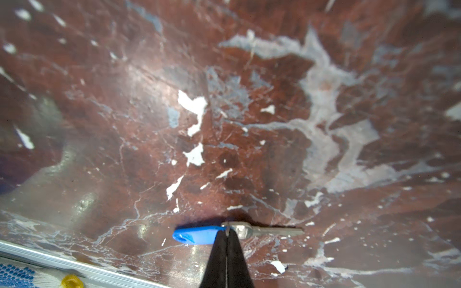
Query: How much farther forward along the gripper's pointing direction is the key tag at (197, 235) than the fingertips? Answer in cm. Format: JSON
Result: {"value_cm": 1.3}
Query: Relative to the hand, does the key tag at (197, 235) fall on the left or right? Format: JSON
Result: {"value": "left"}
